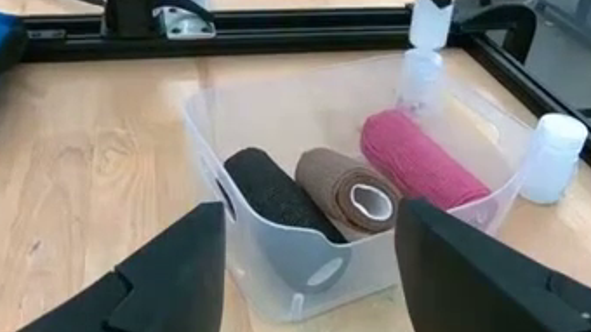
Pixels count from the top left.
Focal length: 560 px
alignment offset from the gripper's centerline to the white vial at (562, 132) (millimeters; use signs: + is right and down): [+202, +86]
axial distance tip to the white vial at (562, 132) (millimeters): 266
